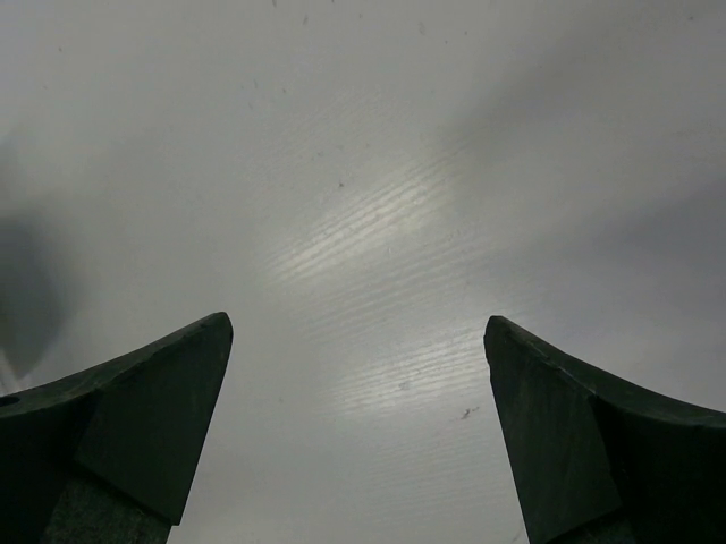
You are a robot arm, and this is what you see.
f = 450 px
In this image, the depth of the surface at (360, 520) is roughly 31.0 cm.
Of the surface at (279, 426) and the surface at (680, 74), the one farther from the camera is the surface at (279, 426).
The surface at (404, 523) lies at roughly 29.4 cm from the camera.
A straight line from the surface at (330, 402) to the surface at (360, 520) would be 8.8 cm long.
